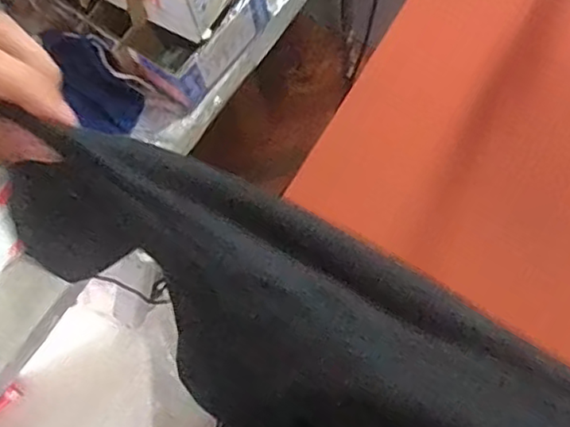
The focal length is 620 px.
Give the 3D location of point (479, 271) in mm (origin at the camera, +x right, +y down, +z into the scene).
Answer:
(164, 48, 514)

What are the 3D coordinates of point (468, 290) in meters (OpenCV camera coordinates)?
(0.152, 0.063, 0.507)

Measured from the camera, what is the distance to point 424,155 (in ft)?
1.808

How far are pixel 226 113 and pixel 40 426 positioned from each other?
2.497ft

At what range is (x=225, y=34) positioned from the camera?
0.691 m

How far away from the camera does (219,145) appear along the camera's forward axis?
59.31 inches

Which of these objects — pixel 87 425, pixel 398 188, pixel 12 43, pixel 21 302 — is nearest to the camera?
pixel 12 43

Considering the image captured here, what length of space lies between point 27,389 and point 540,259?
0.869 m

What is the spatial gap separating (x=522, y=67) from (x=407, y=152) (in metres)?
0.148

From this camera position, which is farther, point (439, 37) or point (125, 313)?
point (125, 313)

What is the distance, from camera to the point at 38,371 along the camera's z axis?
3.479 ft

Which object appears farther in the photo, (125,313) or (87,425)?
(87,425)

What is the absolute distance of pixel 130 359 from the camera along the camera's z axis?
1.013 m

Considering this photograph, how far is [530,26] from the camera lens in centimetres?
58.7

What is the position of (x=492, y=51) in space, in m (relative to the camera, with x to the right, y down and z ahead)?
(0.202, -0.158, 0.581)

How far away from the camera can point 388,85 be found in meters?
0.572

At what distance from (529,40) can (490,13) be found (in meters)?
0.047

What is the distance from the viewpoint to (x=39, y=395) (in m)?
1.056

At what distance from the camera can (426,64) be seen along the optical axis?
22.76 inches

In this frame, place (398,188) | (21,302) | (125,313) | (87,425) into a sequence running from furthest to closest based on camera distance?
(87,425), (125,313), (21,302), (398,188)

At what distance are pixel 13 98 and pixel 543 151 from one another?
45.6cm

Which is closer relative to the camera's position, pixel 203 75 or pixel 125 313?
pixel 203 75

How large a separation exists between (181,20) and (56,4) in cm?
17.1
